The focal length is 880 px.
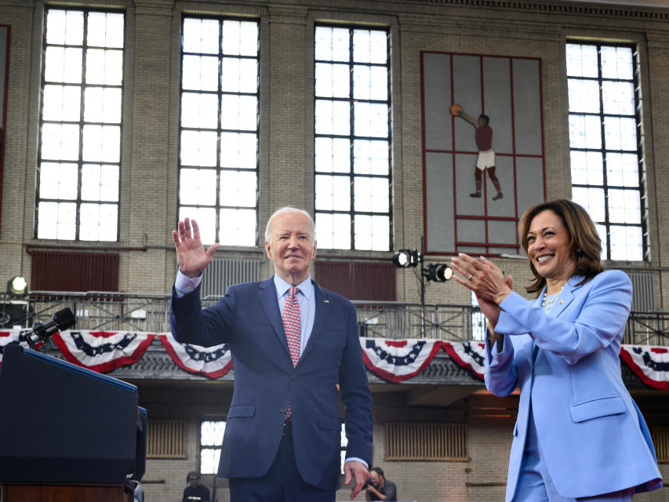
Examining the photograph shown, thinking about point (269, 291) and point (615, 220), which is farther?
point (615, 220)

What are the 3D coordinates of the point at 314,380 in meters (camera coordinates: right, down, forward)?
(-0.08, 0.53, 3.59)

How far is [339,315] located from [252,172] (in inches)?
686

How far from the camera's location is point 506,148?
21.6 meters

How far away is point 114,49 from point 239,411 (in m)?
18.9

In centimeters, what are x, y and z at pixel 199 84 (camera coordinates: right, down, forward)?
(-323, -399, 2119)

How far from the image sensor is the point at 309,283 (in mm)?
3832

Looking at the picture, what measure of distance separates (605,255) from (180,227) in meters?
19.7

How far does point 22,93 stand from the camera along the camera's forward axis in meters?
20.2

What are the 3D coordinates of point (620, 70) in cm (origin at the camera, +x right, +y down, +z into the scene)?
(737, -465, 2275)

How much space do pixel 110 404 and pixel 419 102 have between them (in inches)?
750

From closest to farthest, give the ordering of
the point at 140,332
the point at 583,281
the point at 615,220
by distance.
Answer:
1. the point at 583,281
2. the point at 140,332
3. the point at 615,220

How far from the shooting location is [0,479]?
3157 mm

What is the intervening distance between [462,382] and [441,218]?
224 inches

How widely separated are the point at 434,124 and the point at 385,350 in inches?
298

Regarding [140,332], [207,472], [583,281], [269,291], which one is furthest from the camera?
[207,472]

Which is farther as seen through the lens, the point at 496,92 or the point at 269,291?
the point at 496,92

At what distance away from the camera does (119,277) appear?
1970 cm

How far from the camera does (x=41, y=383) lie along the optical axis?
3123 millimetres

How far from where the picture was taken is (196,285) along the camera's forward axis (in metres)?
3.41

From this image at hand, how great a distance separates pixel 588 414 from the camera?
2877 millimetres

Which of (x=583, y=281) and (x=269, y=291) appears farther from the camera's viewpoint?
(x=269, y=291)

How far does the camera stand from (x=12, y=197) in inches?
776
